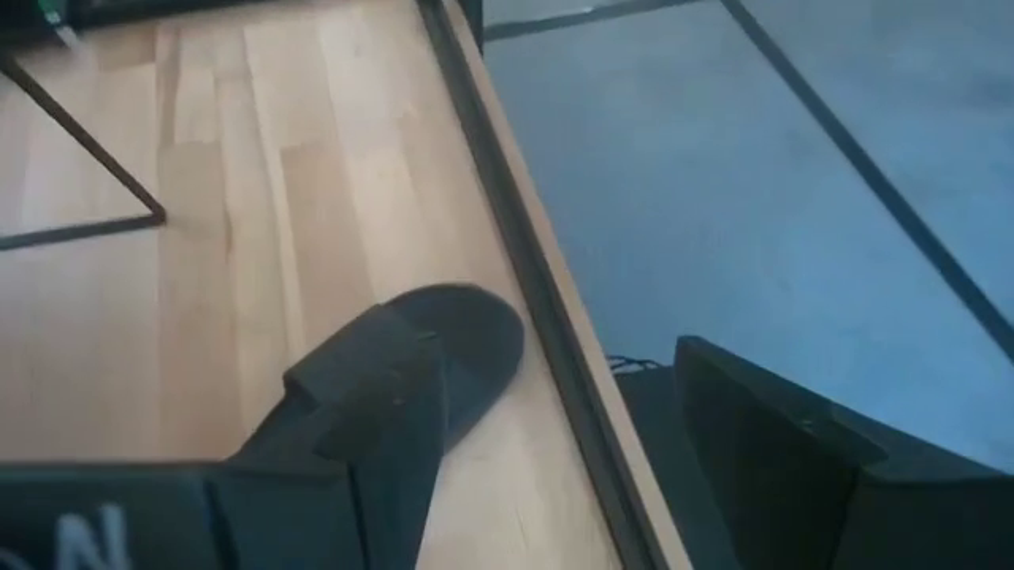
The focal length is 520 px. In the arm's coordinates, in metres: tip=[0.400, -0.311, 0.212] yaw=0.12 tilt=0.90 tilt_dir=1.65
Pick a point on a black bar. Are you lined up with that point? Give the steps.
Black bar: at (621, 507)
Where the gripper would land, going straight down: (505, 510)
Offset right in the picture ≈ 0.067 m
Offset up in the picture ≈ 0.001 m
Picture right, in the arm's axes = (cos(yaw), sin(yaw)) = (cos(0.12), sin(0.12)) = (0.993, 0.120)
Picture up, in the arm's axes = (-sin(yaw), cos(yaw)) = (-0.120, 0.993)
Move = offset right × picture right + offset up × picture up = 0.067 × (0.993, 0.120) + 0.001 × (-0.120, 0.993) = (0.066, 0.009) m
Goal = tip + move = (0.400, -0.311) + (0.066, 0.009) = (0.466, -0.302) m
Length of the move = √(0.066² + 0.009²) = 0.067 m
Lined up (within 0.02 m)? 0.067 ≥ 0.02, so no
